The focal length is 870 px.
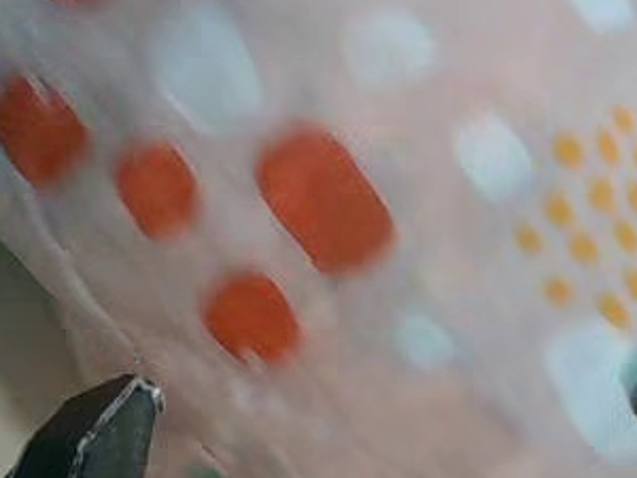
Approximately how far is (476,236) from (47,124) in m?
0.097

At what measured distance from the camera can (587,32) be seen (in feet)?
0.680

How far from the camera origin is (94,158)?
7.39 inches

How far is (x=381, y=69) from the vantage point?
193mm

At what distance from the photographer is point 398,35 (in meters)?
0.195

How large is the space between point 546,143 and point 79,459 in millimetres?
144

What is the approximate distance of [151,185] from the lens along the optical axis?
186 millimetres

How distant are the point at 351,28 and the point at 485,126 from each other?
3.7cm

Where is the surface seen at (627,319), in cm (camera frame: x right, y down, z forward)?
(7.1, 1.8, 19.4)

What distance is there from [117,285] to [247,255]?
0.107 feet

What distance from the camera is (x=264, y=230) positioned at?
0.607ft

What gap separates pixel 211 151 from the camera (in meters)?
0.183

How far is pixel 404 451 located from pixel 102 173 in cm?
8.9

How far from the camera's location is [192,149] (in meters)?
0.183

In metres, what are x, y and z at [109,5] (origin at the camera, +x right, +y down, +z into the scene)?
(-0.043, -0.048, 0.181)

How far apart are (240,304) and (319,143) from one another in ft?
0.127

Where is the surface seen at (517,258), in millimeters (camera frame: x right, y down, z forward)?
(44, 4, 192)

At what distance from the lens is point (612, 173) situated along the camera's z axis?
7.96 inches
